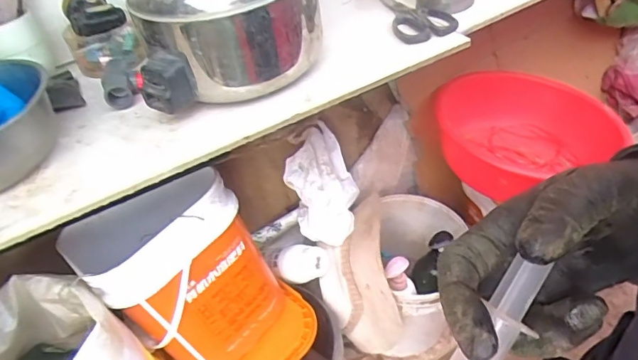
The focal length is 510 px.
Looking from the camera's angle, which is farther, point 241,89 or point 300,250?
point 300,250

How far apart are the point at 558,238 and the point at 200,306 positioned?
0.627m

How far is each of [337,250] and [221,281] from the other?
279 mm

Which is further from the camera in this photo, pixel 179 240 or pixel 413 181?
pixel 413 181

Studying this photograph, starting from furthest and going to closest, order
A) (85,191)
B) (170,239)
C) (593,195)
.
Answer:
1. (170,239)
2. (85,191)
3. (593,195)

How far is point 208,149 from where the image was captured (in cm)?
56.3

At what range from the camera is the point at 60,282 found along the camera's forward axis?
691mm

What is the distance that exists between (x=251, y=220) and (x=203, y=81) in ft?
1.701

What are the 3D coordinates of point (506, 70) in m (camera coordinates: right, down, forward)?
(0.451, -0.264, 1.216)

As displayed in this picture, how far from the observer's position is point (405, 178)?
3.780 feet

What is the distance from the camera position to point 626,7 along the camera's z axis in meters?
1.113

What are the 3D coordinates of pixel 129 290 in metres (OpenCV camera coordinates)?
(-0.258, 0.151, 0.691)

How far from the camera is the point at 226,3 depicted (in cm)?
53.5

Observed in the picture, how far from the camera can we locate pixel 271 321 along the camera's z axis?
34.13 inches

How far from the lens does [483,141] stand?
1182 mm

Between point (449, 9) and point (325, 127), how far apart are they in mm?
347

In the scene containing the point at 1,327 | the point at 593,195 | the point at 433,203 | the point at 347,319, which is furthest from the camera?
the point at 433,203

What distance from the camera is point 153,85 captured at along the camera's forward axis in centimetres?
58.0

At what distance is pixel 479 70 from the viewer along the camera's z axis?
1176mm

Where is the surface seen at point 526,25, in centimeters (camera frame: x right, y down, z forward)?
(48.9, -36.4, 119.2)

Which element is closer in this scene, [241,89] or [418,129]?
[241,89]

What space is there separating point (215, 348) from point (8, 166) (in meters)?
0.413

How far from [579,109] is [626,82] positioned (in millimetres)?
236
